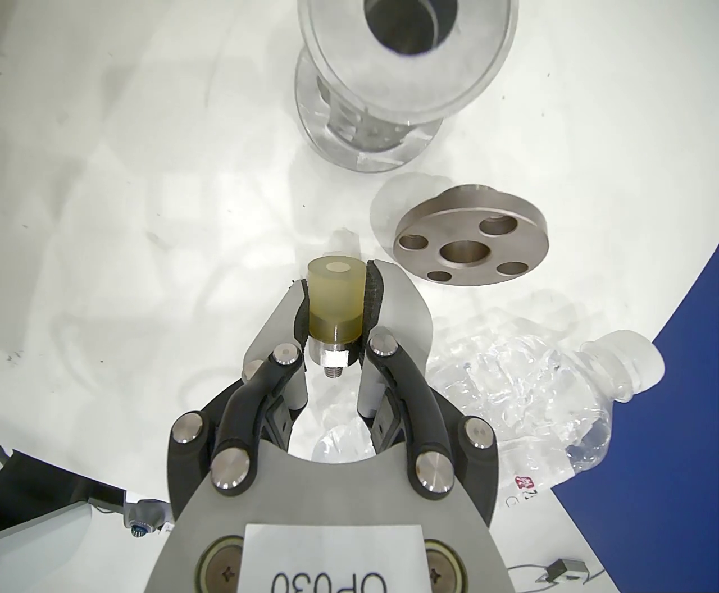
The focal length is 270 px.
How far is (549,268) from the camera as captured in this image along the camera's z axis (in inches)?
26.09

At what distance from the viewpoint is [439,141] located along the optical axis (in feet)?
1.816

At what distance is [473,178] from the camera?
58.3 centimetres

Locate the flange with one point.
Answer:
[472, 245]

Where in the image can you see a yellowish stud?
[335,314]

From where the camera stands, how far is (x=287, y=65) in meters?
0.485
